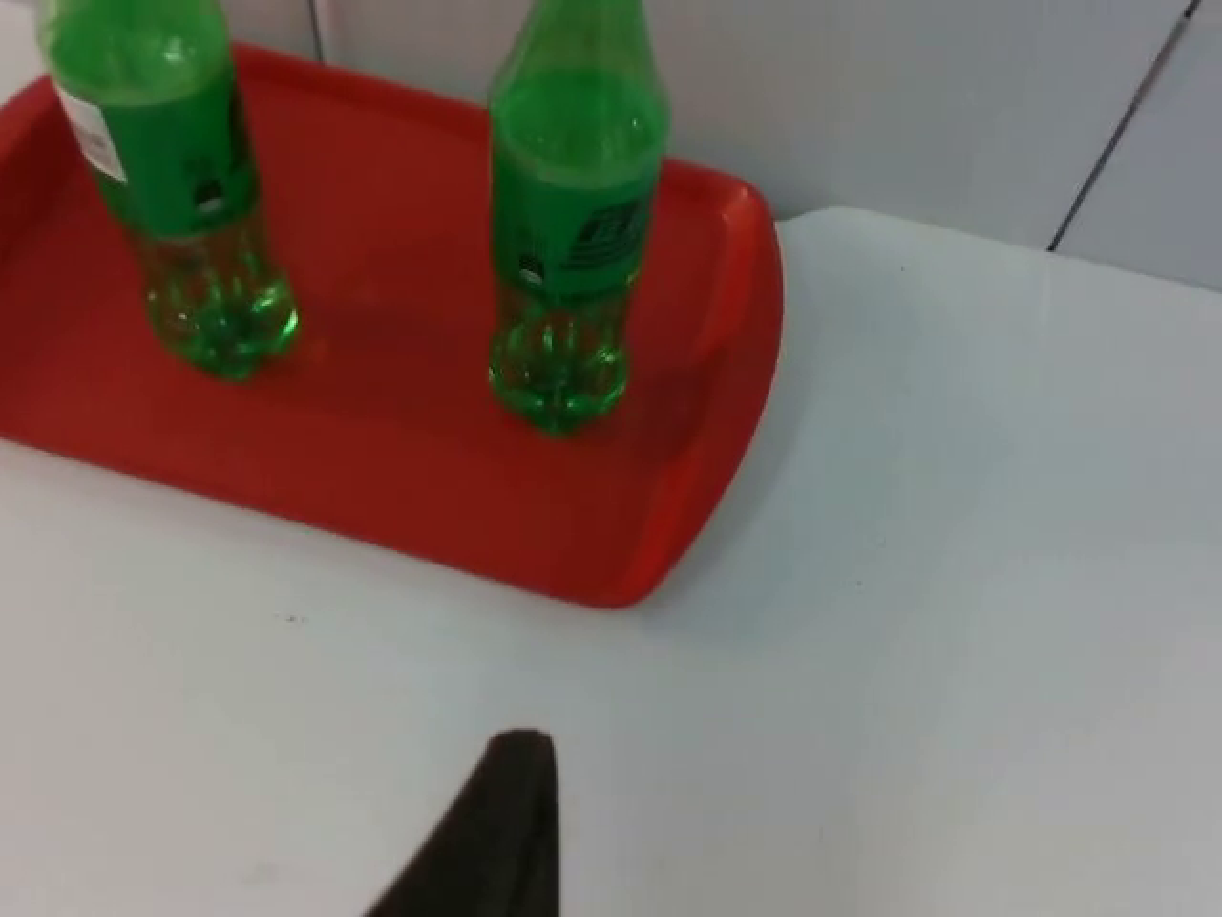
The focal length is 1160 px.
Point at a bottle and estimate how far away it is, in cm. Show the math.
Location: (142, 67)
Endpoints: (105, 198), (254, 162)
Size in the image = √((254 − 105)² + (198 − 162)²) = 153 px
Actual size ≈ 5.4 cm
Distance from the camera = focal length × actual size ÷ size in the image = 1160 × 5.4 ÷ 153 = 40.9 cm
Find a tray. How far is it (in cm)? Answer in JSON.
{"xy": [375, 438], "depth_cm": 52.0}
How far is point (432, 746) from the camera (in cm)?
45.4
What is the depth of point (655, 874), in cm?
43.7
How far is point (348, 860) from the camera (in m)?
0.429
